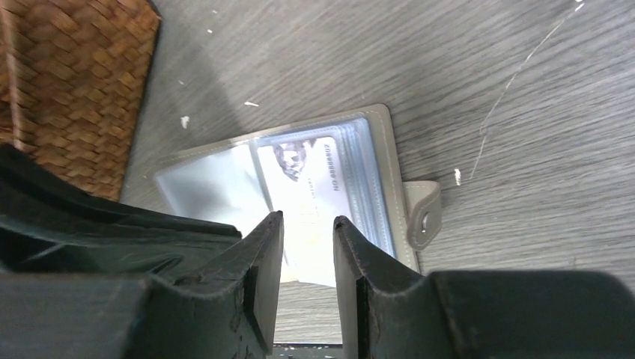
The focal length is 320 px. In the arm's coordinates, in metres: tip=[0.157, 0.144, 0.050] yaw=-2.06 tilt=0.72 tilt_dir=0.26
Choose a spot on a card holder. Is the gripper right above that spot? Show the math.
Card holder: pixel (311, 168)
Where the gripper would land: (339, 197)
Error right in the image ≈ -0.017 m
Error up in the image ≈ 0.015 m
Image right, in the arm's axes = (cos(yaw), sin(yaw)) = (cos(-2.06), sin(-2.06)) = (-0.470, -0.883)
Image up, in the arm's axes = (-sin(yaw), cos(yaw)) = (0.883, -0.470)
Move = error right × image right + error up × image up = -0.017 × (-0.470, -0.883) + 0.015 × (0.883, -0.470) = (0.021, 0.008) m
Target = tip + move = (0.157, 0.144) + (0.021, 0.008) = (0.178, 0.152) m
Length of the move = √(0.021² + 0.008²) = 0.022 m
Lined up (within 0.02 m)? 0.022 ≥ 0.02, so no
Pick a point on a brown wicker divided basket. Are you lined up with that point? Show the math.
Brown wicker divided basket: pixel (78, 43)
Where the gripper would land: (339, 197)
Error right in the image ≈ -0.141 m
Error up in the image ≈ 0.080 m
Image right, in the arm's axes = (cos(yaw), sin(yaw)) = (cos(-2.06), sin(-2.06)) = (-0.470, -0.883)
Image up, in the arm's axes = (-sin(yaw), cos(yaw)) = (0.883, -0.470)
Move = error right × image right + error up × image up = -0.141 × (-0.470, -0.883) + 0.080 × (0.883, -0.470) = (0.137, 0.087) m
Target = tip + move = (0.157, 0.144) + (0.137, 0.087) = (0.294, 0.231) m
Length of the move = √(0.137² + 0.087²) = 0.162 m
Lined up (within 0.02 m)? 0.162 ≥ 0.02, so no
